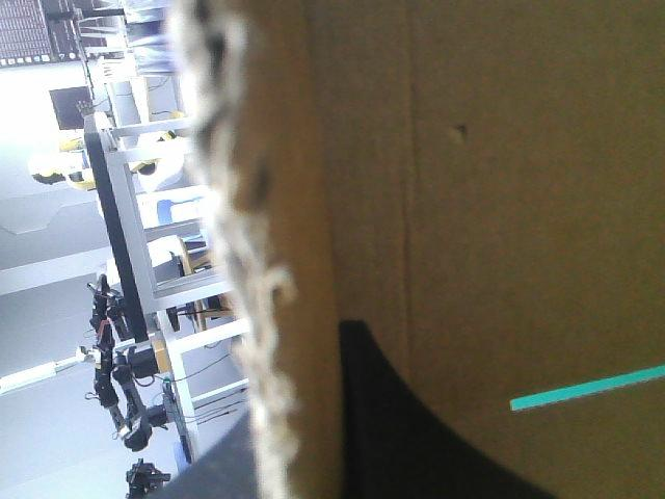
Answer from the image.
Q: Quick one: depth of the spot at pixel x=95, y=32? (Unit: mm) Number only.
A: 2096
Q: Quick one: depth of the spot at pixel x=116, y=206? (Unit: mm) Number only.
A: 1680
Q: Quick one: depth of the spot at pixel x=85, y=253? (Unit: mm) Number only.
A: 4870
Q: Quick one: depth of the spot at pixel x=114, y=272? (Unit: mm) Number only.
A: 2442
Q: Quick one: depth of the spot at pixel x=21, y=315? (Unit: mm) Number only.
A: 4166
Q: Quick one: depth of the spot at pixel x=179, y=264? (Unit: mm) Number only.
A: 3498
